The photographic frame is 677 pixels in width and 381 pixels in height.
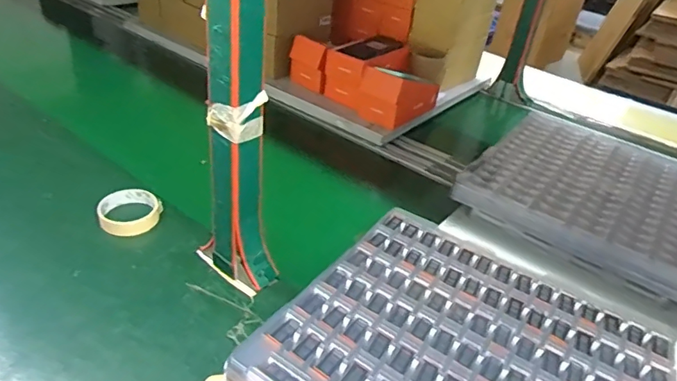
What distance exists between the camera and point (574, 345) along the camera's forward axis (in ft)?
1.922

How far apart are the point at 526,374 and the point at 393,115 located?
64.2 cm

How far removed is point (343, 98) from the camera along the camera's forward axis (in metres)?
1.141

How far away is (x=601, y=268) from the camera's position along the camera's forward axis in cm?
72.3

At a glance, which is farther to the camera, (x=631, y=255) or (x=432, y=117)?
(x=432, y=117)

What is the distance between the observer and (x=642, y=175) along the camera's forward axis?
0.891m

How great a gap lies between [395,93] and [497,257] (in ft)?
1.495

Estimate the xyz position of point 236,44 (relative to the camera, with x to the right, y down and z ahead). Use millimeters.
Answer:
(-101, -146, 500)

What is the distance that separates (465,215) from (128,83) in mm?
1313

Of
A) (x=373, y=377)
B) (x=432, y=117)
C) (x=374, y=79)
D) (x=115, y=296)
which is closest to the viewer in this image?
(x=373, y=377)

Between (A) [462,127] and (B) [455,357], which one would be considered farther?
(A) [462,127]

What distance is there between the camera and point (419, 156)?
1.081 meters

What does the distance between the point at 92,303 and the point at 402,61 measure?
0.878 m

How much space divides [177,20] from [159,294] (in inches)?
43.69

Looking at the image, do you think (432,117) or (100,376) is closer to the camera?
(100,376)

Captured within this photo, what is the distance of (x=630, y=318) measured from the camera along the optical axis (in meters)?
0.639

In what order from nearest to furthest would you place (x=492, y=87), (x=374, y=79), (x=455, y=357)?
(x=455, y=357) → (x=374, y=79) → (x=492, y=87)

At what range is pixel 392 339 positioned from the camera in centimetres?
53.4

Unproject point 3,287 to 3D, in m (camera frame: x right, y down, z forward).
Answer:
(-0.425, 0.123, 0.636)

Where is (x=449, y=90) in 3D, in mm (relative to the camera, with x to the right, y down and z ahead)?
(284, -256, 1279)

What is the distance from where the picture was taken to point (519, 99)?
1336mm

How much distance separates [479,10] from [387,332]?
934 millimetres

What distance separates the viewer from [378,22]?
1.331 metres
